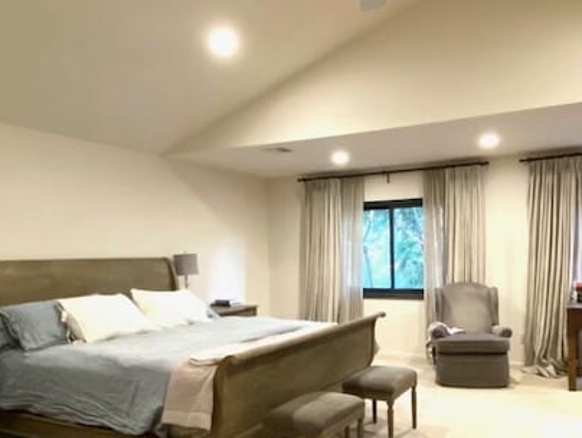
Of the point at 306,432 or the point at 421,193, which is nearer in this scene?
the point at 306,432

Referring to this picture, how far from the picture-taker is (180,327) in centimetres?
438

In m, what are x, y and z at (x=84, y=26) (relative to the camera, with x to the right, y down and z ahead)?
(-1.34, -1.26, 3.70)

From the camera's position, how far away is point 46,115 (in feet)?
14.7

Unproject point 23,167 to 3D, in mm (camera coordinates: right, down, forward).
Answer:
(-2124, -395, 4497)

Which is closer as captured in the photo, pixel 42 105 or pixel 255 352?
pixel 255 352

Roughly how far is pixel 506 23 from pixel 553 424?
3.04 meters

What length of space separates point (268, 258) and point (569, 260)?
3.88 m

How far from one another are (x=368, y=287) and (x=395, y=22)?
10.8ft

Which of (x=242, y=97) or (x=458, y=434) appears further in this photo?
(x=242, y=97)

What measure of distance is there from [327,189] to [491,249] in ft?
7.12

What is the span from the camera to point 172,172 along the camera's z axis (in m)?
5.84

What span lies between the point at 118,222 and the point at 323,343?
8.56 feet

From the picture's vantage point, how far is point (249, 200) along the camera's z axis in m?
6.99

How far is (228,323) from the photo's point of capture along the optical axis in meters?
4.51

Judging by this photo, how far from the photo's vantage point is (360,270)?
636cm

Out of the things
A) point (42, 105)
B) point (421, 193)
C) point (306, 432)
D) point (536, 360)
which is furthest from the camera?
point (421, 193)

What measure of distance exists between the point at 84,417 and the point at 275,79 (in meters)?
3.21

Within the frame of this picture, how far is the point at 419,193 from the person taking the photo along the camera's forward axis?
6083 mm

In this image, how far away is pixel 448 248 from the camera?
5.69 metres

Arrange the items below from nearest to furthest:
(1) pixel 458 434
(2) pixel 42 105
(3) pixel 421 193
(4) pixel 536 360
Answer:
(1) pixel 458 434
(2) pixel 42 105
(4) pixel 536 360
(3) pixel 421 193

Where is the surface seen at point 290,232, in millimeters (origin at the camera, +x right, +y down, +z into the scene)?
(8, 197, 7115)

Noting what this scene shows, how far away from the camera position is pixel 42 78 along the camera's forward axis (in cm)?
405
